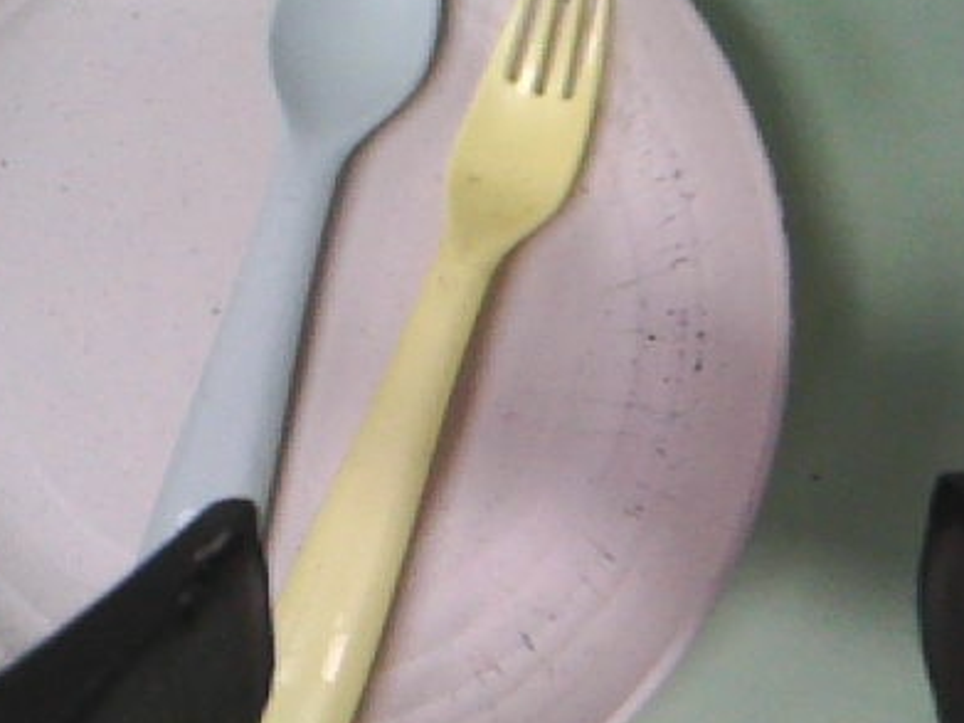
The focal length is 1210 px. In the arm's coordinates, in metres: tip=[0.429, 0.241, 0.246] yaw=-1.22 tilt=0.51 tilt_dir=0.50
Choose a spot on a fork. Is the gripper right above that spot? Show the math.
Fork: pixel (528, 122)
Going straight down, the gripper lands at: (668, 504)
Offset right in the image ≈ -0.024 m
Offset up in the image ≈ 0.072 m
Image right, in the arm's axes = (cos(yaw), sin(yaw)) = (cos(-1.22), sin(-1.22)) = (0.344, -0.939)
Image up, in the arm's axes = (-sin(yaw), cos(yaw)) = (0.939, 0.344)
Move = offset right × image right + offset up × image up = -0.024 × (0.344, -0.939) + 0.072 × (0.939, 0.344) = (0.059, 0.047) m
New position = tip + move = (0.429, 0.241) + (0.059, 0.047) = (0.488, 0.288) m
Distance to move = √(0.059² + 0.047²) = 0.075 m
Lined up (within 0.02 m)? 0.075 ≥ 0.02, so no
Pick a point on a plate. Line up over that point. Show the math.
Plate: pixel (40, 102)
Going straight down, the gripper lands at: (668, 504)
Offset right in the image ≈ -0.122 m
Offset up in the image ≈ 0.081 m
Image right, in the arm's axes = (cos(yaw), sin(yaw)) = (cos(-1.22), sin(-1.22)) = (0.344, -0.939)
Image up, in the arm's axes = (-sin(yaw), cos(yaw)) = (0.939, 0.344)
Move = offset right × image right + offset up × image up = -0.122 × (0.344, -0.939) + 0.081 × (0.939, 0.344) = (0.034, 0.142) m
New position = tip + move = (0.429, 0.241) + (0.034, 0.142) = (0.463, 0.383) m
Distance to move = √(0.034² + 0.142²) = 0.146 m
Lined up already (within 0.02 m)? 0.146 ≥ 0.02, so no
